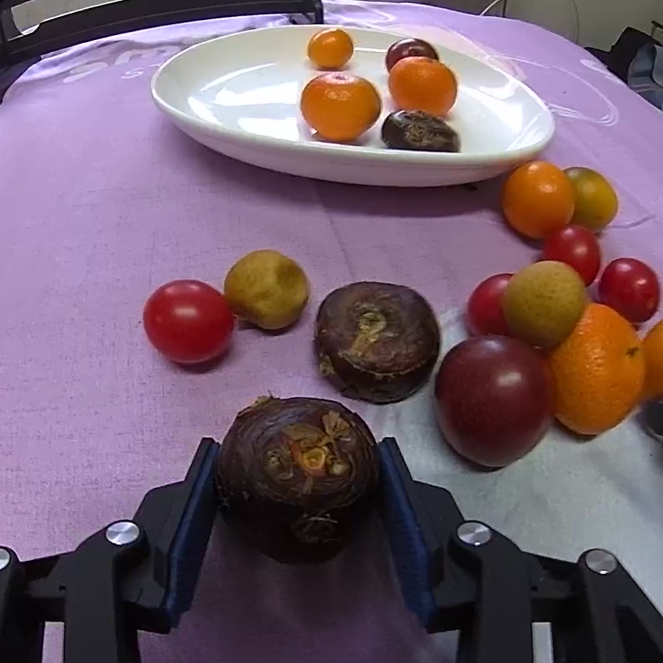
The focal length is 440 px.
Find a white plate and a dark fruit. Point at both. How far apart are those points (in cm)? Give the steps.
White plate: pixel (233, 90), depth ≈ 26.7 cm
Dark fruit: pixel (296, 467), depth ≈ 9.9 cm
Gap in the image plane ≈ 20.9 cm
Depth gap = 26.7 - 9.9 = 16.8 cm
Total distance = √(gap in the image plane² + depth gap²) = √(20.9² + 16.8²) = 26.8 cm
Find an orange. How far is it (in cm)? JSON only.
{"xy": [597, 367], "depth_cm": 11.1}
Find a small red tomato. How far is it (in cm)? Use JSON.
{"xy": [629, 287], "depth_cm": 14.6}
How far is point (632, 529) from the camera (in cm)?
10.8
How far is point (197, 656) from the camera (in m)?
0.092
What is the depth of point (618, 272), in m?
0.151
